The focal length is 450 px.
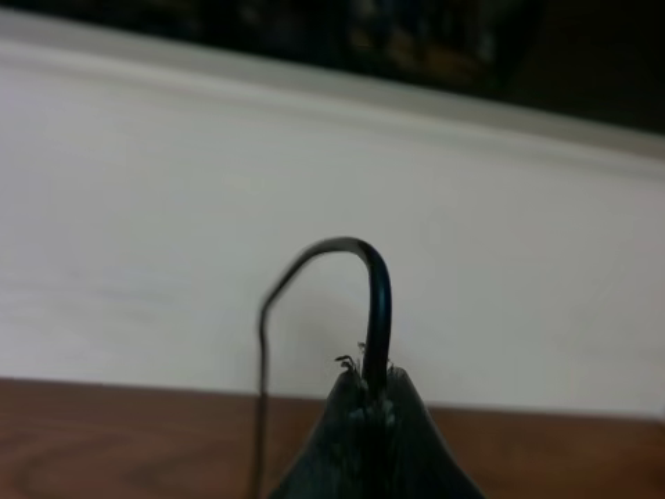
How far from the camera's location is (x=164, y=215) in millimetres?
403

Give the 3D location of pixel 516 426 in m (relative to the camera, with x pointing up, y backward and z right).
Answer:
(-0.235, -0.580, 0.244)

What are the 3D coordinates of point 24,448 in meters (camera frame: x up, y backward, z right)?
(-0.199, -0.470, -0.307)

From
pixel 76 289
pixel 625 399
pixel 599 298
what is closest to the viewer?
pixel 76 289

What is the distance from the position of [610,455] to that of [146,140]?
0.66 m

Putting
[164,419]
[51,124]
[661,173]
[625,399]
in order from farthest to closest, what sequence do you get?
[625,399]
[164,419]
[661,173]
[51,124]

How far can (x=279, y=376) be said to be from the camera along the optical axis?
1.732 feet

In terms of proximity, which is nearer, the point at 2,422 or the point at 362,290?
the point at 362,290

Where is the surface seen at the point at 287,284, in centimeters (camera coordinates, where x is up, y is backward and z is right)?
(-3.5, -45.0, -4.3)

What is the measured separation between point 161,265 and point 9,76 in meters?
0.18

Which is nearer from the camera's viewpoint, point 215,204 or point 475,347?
point 215,204

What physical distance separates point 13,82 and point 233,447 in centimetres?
39.5

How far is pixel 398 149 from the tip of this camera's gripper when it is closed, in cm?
30.4

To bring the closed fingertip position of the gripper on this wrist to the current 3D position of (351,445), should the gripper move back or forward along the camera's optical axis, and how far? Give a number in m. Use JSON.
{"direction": "back", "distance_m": 0.026}

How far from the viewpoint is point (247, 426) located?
52.4 cm

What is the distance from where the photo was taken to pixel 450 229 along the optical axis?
1.369 ft

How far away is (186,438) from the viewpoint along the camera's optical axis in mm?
502

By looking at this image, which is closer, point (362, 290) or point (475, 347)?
point (362, 290)

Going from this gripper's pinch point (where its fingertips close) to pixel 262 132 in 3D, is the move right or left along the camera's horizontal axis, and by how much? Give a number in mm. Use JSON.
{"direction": "left", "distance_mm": 61}

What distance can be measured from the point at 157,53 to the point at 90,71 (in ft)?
0.16

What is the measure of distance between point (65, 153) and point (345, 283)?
0.26 meters

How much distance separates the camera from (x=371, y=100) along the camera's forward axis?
0.36 meters

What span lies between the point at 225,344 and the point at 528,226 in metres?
0.34

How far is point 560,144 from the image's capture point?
0.38 metres

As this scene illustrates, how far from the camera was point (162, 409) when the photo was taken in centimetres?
52.6

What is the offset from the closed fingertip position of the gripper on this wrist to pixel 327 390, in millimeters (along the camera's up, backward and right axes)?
(-135, -449, -11)

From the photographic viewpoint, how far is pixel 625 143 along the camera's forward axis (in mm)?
398
